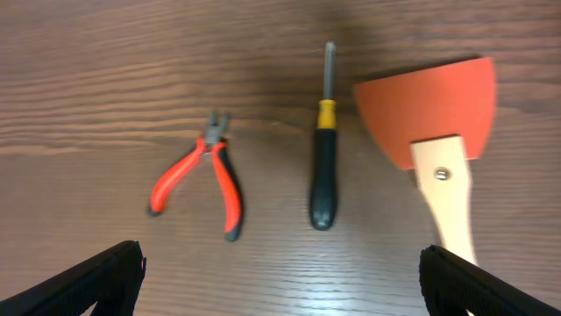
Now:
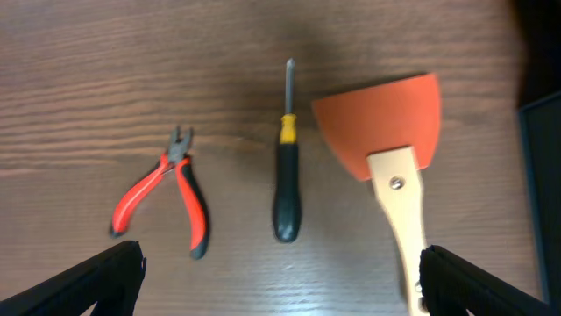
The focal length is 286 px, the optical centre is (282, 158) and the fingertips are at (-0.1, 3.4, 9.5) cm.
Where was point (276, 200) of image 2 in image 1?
[312, 186]
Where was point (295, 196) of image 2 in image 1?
[332, 183]
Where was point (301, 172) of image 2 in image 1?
[338, 159]
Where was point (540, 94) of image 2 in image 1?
out of view
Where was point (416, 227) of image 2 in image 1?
[462, 222]
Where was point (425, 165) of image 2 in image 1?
[474, 156]
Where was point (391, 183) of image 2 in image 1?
[436, 173]
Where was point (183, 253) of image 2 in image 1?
[218, 235]
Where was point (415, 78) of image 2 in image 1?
[467, 62]
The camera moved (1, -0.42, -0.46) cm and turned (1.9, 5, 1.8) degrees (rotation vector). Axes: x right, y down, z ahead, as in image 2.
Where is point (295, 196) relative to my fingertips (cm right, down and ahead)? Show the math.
In image 1: (332, 183)
Lens distortion: small
Without the rotation = (332, 183) rotated by (-1.9, -5, -1.8) degrees = (308, 191)
Parallax in x = 308 − 295 = 13 px
Pixels from centre = 308 − 282 = 26 px
Depth = (focal length × move right − pixels from centre × move ahead) / parallax = (286 × 1 − 26 × (-0.46)) / 13 = (286 − (-11.96)) / 13 = 297.96 / 13 = 22.9 cm
Right of the camera = (x − centre x) × depth / focal length = (295 − 282) × 22.9 / 286 = 1.0 cm
Down from the camera = (y − centre y) × depth / focal length = (196 − 158) × 22.9 / 286 = 3.0 cm
Offset = (right, down, depth) − fingertips = (1.0, 3.0, 22.9) − (-0.1, 3.4, 9.5) = (1.1, -0.4, 13.4) cm
Is that point where the fingertips would close? no
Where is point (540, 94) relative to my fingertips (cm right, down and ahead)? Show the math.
In image 1: out of view, so can't triangulate
Estimated depth ≈ 22.4 cm
Right of the camera ≈ 20.5 cm
Down from the camera ≈ -5.1 cm
Offset = (right, down, depth) − fingertips = (20.5, -5.1, 22.4) − (-0.1, 3.4, 9.5) = (20.6, -8.5, 12.9) cm
Is that point where the fingertips would close? no
